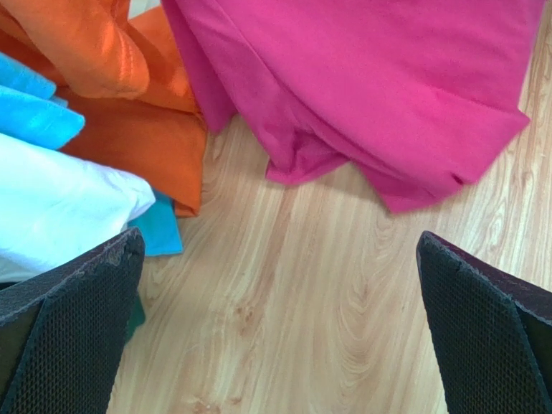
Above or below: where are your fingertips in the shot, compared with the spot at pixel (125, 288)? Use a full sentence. In the shot, the fingertips are above the spot at pixel (125, 288).
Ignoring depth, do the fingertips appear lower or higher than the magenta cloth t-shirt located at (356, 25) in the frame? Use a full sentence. In the frame, the fingertips appear lower than the magenta cloth t-shirt located at (356, 25).
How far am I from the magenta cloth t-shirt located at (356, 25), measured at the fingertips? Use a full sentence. The magenta cloth t-shirt located at (356, 25) lies roughly 28.2cm from the fingertips.
